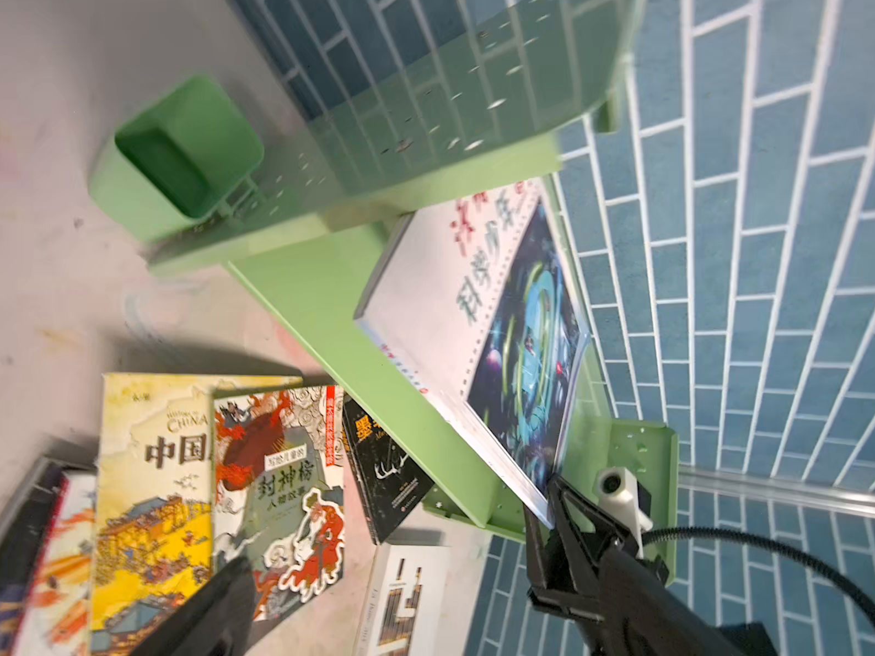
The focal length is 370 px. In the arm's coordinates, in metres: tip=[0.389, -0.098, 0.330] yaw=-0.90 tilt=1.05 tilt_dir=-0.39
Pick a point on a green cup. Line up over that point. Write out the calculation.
Green cup: pixel (180, 149)
Spot straight below the gripper: (49, 424)
Gap right in the image ≈ 0.083 m
Gap up in the image ≈ 0.212 m
Image right, in the arm's axes = (cos(yaw), sin(yaw)) = (cos(-0.90), sin(-0.90)) = (0.622, -0.783)
Image up, in the arm's axes = (-sin(yaw), cos(yaw)) = (0.783, 0.622)
Move = gap right × image right + gap up × image up = 0.083 × (0.622, -0.783) + 0.212 × (0.783, 0.622) = (0.218, 0.067) m
Target = tip + move = (0.389, -0.098) + (0.218, 0.067) = (0.607, -0.031) m
Length of the move = √(0.218² + 0.067²) = 0.228 m
Lined up already (within 0.02 m)? 0.228 ≥ 0.02, so no
